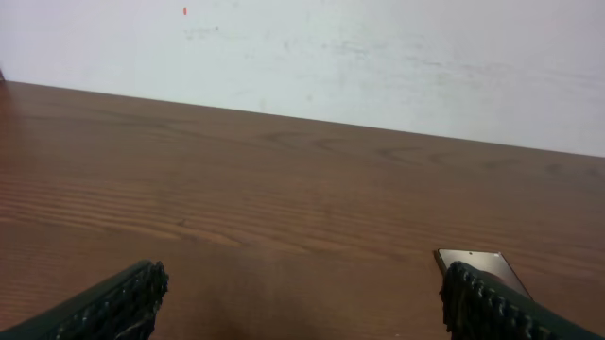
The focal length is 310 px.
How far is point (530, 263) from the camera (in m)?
0.35
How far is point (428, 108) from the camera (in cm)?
61.1
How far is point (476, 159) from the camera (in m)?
0.57
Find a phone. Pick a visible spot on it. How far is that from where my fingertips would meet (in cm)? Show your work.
Where the fingertips would meet: pixel (301, 279), depth ≈ 9.5 cm
Phone: pixel (490, 263), depth ≈ 33.7 cm
Forward = object depth − fingertip depth = 33.7 − 9.5 = 24.2 cm
Right of the fingertips ≈ 20.6 cm
Down from the fingertips ≈ 6.9 cm
Distance = √(forward² + right² + down²) = √(24.2² + 20.6² + 6.9²) = 32.5 cm
